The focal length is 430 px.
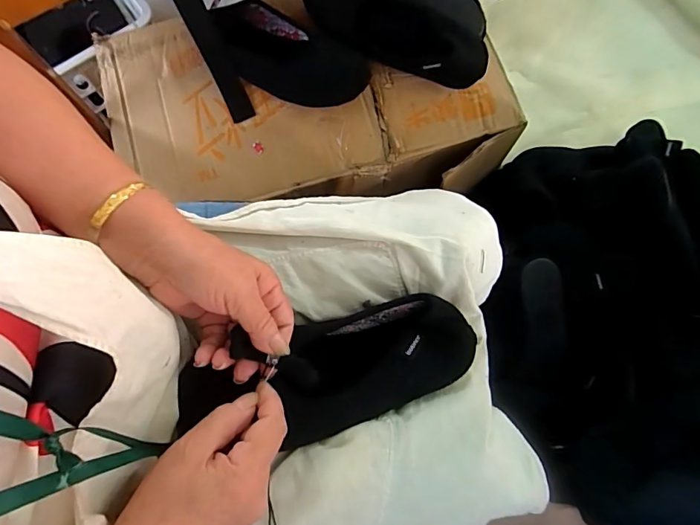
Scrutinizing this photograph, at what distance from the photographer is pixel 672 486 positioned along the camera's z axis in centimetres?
58.0

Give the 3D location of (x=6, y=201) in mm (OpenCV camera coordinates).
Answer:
(-168, -30, 211)

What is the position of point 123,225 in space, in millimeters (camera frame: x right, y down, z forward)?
(-155, -25, 297)

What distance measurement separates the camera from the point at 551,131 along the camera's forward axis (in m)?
0.915

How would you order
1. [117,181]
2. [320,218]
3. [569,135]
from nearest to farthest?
[117,181] < [320,218] < [569,135]

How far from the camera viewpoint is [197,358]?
31.6cm

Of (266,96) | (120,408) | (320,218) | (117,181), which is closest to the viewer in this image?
(120,408)

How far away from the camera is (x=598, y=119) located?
3.035 feet

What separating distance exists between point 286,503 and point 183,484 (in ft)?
0.333

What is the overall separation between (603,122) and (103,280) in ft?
3.268

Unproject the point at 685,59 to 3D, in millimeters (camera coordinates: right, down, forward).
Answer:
(728, -441, 940)

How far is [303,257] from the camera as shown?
38.9 cm

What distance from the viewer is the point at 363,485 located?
1.120 feet

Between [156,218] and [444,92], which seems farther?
[444,92]

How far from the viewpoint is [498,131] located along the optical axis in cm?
60.4

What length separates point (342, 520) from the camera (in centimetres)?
34.1

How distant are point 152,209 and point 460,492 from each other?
0.318 meters

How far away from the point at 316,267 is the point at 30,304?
0.230 metres

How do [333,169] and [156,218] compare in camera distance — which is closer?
[156,218]

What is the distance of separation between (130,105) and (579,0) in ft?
3.178

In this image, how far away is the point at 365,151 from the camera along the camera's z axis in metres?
0.593

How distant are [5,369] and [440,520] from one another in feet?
1.040

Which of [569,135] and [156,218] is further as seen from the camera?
[569,135]
